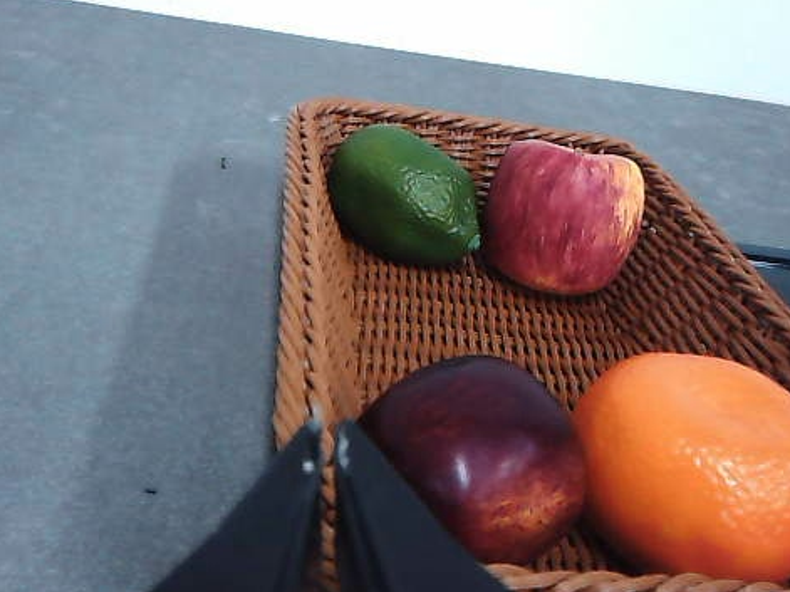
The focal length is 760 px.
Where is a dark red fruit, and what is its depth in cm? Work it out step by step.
Position in the image: (482, 451)
Edge pixels: (419, 369), (562, 534)
Apparent size = sqrt((562 - 419)^2 + (534 - 369)^2) = 218 px
Real size ≈ 5.8 cm
Distance from the camera = focal length * real size / apparent size = 760 * 5.8 / 218 = 20.2 cm
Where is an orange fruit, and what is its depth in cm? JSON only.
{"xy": [703, 462], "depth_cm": 21.1}
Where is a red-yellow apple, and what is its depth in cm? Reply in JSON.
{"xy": [564, 213], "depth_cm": 33.4}
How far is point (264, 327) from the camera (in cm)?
33.6
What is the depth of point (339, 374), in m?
0.26
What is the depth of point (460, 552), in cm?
8.6
